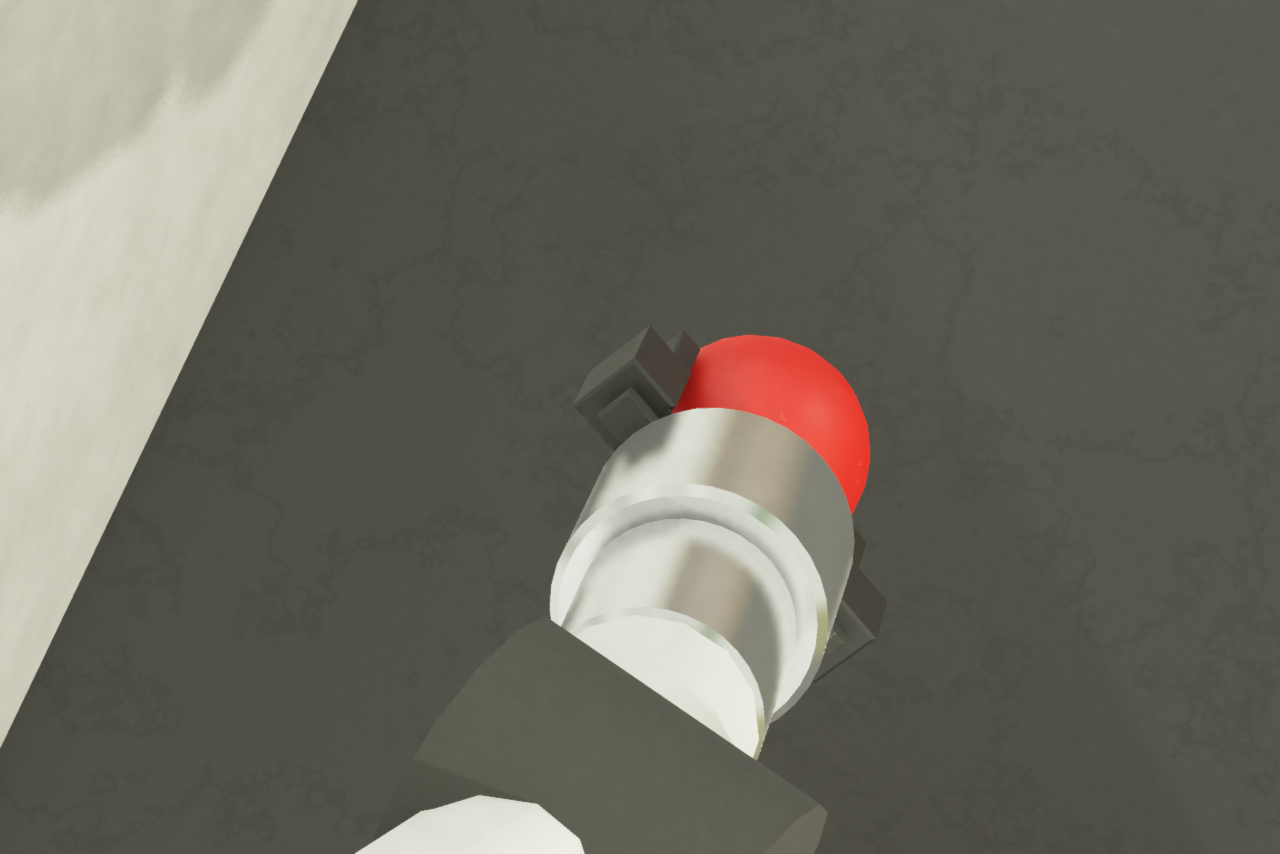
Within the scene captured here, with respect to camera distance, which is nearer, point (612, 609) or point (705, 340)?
point (612, 609)

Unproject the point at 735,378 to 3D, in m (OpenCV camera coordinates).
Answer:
(0.027, -0.014, 1.335)

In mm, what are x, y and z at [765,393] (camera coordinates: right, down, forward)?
(35, -9, 1331)

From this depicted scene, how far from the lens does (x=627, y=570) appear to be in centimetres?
120.3

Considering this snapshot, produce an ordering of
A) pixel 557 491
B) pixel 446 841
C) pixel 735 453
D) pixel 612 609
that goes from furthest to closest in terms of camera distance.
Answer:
pixel 557 491 > pixel 735 453 > pixel 612 609 > pixel 446 841

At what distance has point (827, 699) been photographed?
166.4cm

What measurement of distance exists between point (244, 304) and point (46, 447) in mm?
159

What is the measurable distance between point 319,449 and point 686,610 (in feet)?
1.778

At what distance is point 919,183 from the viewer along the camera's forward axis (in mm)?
1740

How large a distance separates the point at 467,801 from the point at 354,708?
58.1cm

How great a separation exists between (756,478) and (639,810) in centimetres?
18.2

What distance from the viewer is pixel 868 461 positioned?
1354mm

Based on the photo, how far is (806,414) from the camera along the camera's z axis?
1.332 metres

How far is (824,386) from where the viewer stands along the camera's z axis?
1.340 meters

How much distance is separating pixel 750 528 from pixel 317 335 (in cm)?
51.2

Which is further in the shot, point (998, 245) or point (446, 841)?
point (998, 245)

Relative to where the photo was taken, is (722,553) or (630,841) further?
(722,553)

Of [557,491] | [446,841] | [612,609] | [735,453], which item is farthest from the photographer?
[557,491]

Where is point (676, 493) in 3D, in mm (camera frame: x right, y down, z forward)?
(9, 17, 1233)

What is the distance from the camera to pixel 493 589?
1.681m

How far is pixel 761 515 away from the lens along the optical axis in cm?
123.2

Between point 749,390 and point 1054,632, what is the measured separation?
36.9cm

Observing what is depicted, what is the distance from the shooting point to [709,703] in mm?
1144
